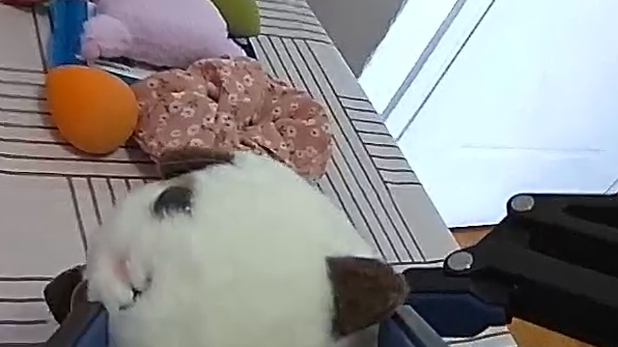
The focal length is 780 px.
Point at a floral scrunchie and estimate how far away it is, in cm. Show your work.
Position in the image: (237, 116)
Edge pixels: (137, 102), (329, 123)
Apparent size = sqrt((329 - 137)**2 + (123 - 102)**2) = 193 px
True size ~ 10.2 cm
Depth = focal length * true size / apparent size = 780 * 10.2 / 193 = 41.2 cm
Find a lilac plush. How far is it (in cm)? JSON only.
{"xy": [149, 7], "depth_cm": 41.8}
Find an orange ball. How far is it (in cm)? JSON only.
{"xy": [87, 111], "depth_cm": 37.1}
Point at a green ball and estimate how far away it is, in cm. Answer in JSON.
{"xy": [232, 2], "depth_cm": 48.9}
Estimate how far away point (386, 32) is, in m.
1.03
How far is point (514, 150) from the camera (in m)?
1.40
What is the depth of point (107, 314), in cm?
14.8
